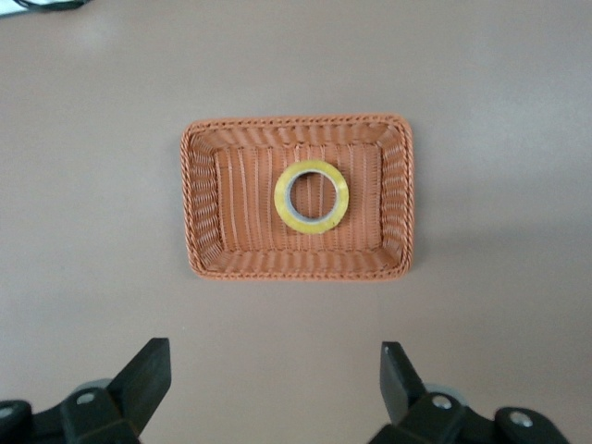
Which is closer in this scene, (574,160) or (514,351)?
(574,160)

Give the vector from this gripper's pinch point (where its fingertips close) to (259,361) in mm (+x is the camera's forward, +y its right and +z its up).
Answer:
(476, -60, -180)

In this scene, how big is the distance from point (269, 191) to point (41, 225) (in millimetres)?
426

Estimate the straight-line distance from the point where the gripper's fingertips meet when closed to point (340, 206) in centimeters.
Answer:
39.6

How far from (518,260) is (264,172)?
1.450 feet

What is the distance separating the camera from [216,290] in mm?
632

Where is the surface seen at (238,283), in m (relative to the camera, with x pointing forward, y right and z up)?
(0.628, -0.106, -0.100)

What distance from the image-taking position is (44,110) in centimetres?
62.1

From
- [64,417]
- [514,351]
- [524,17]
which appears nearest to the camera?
[64,417]

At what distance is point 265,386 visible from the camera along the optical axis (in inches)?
25.38

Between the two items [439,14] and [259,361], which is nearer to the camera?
[439,14]

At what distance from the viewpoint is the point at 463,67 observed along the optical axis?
1.824ft

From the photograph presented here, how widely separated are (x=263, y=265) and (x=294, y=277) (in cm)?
5.8

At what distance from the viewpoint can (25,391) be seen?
2.257 ft

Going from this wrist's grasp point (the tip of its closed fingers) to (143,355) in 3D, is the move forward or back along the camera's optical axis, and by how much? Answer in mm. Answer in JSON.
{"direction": "back", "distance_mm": 31}

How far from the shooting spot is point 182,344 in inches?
25.56

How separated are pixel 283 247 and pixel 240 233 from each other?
0.076 meters

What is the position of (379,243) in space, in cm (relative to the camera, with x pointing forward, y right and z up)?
(59.5, 13.4, -2.9)

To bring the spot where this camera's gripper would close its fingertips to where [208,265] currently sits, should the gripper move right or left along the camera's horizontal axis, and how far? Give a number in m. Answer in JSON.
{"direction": "left", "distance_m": 0.135}

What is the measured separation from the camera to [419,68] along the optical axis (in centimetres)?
56.2

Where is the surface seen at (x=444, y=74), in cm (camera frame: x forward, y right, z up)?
(56.0, 22.9, 23.8)

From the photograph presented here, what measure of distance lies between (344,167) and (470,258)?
0.838 feet

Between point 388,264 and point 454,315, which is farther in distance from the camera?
point 454,315

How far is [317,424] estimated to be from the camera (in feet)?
2.114

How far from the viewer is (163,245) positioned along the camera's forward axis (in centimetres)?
63.1

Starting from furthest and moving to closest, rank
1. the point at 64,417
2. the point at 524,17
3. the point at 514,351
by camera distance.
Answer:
the point at 514,351 → the point at 524,17 → the point at 64,417

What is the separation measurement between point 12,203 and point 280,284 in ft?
1.673
